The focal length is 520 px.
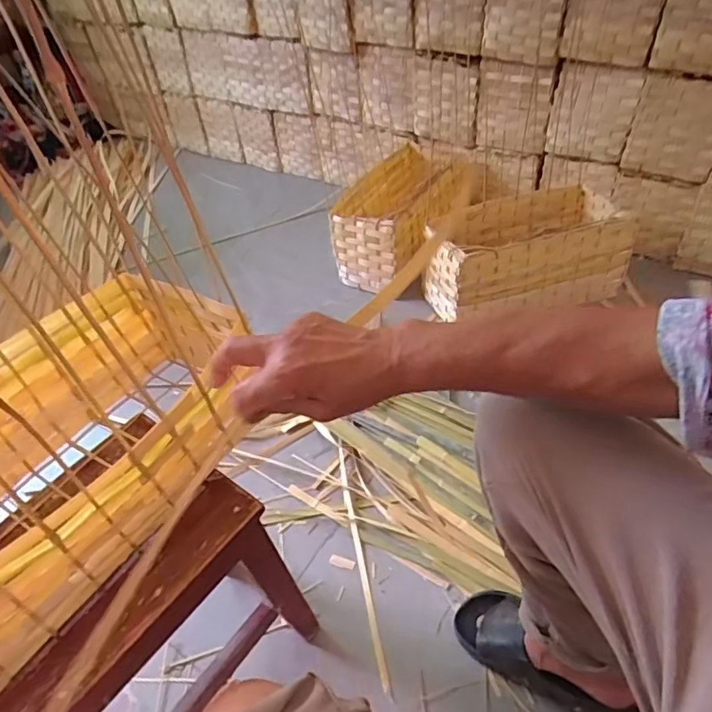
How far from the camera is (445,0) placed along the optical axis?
4.198 feet

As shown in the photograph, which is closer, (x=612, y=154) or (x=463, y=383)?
(x=463, y=383)

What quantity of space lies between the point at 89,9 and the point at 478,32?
5.923ft

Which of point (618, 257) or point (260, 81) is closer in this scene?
point (618, 257)

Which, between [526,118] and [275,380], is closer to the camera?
[275,380]

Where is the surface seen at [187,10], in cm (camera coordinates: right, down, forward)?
(-59.4, -122.3, 184.6)

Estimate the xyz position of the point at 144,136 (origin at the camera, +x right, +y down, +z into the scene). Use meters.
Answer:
(-0.916, -0.954, 2.264)

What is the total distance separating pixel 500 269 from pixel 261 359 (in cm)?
82.6

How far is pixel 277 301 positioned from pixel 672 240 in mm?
955

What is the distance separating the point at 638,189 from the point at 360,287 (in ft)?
2.239

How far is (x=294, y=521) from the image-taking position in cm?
91.3

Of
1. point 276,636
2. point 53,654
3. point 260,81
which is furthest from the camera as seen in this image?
point 260,81

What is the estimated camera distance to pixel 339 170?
5.576ft

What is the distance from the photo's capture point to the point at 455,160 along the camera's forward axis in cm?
138.5

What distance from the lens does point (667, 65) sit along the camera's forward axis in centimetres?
101.1

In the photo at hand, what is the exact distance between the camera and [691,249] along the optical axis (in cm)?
119.5

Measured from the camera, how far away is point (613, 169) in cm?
121.3

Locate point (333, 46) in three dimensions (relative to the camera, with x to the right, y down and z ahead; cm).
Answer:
(-6.6, -89.8, 151.2)

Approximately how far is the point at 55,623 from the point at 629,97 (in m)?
1.316

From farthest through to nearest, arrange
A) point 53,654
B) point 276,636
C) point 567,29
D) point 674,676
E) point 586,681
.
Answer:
point 567,29 → point 276,636 → point 586,681 → point 53,654 → point 674,676

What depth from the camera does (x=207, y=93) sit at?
6.531ft

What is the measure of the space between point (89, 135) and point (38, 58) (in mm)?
470

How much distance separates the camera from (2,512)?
21.66 inches
